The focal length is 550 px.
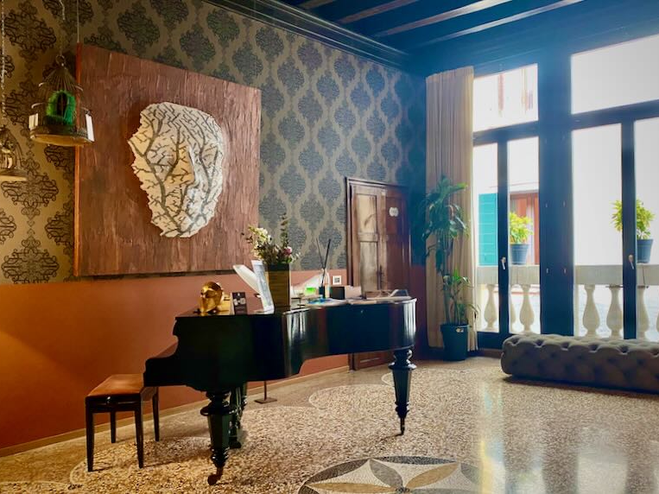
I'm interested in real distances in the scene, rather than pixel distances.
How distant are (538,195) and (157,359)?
4.92 m

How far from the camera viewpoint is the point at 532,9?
19.0ft

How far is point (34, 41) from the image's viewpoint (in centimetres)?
370

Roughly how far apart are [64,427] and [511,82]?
580 centimetres

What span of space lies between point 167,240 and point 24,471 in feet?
6.06

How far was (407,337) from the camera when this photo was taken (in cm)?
348

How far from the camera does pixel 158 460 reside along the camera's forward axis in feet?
10.9

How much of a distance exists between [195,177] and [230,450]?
211 centimetres

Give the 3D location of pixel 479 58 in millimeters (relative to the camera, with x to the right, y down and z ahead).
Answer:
(1811, -2274, 6670)

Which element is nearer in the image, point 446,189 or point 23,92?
point 23,92

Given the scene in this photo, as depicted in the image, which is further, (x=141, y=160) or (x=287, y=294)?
(x=141, y=160)

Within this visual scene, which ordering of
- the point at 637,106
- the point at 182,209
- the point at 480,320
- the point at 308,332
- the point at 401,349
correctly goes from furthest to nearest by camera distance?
the point at 480,320 > the point at 637,106 > the point at 182,209 > the point at 401,349 > the point at 308,332

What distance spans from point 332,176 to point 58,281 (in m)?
2.99

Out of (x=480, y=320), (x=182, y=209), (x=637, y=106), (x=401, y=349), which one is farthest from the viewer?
(x=480, y=320)

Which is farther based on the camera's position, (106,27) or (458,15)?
(458,15)

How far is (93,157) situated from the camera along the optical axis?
393 centimetres

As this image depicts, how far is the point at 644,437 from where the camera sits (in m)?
3.54

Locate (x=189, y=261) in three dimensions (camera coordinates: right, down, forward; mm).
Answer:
(-1134, 116, 4498)

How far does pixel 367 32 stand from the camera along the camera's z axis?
250 inches

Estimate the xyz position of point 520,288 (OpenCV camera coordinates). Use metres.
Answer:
(2.24, 0.49, 6.50)

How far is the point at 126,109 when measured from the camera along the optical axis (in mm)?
4141

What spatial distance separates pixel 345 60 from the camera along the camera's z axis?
241 inches

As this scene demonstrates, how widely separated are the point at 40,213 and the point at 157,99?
4.15 ft
